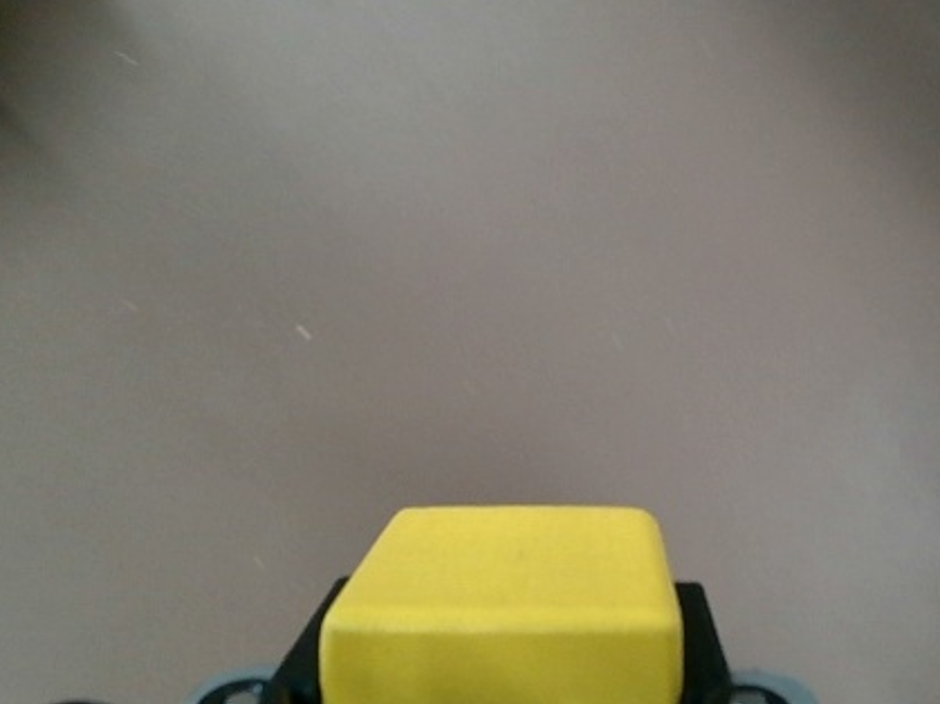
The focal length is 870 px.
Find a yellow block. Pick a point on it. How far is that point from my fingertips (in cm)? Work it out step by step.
Where the fingertips would meet: pixel (525, 628), depth: about 16.4 cm
Yellow block: pixel (503, 640), depth: about 11.9 cm
Forward = object depth - fingertip depth = 11.9 - 16.4 = -4.5 cm
Right of the fingertips: about 0.0 cm
Down from the fingertips: about -1.5 cm
Distance = sqrt(forward^2 + right^2 + down^2) = sqrt((-4.5)^2 + 0.0^2 + (-1.5)^2) = 4.7 cm
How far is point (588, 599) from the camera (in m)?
0.126
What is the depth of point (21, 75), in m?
0.498
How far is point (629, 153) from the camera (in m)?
0.535
